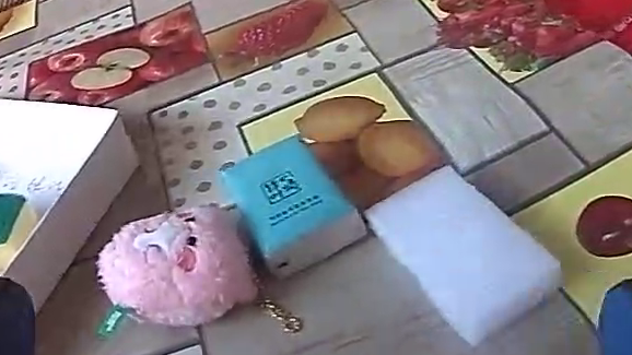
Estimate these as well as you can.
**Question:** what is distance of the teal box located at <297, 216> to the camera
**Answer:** 32.2 centimetres

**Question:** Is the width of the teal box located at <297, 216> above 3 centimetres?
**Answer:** yes

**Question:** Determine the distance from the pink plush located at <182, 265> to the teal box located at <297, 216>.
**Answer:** 6.1 centimetres

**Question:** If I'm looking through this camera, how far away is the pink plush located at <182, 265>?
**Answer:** 29.7 centimetres

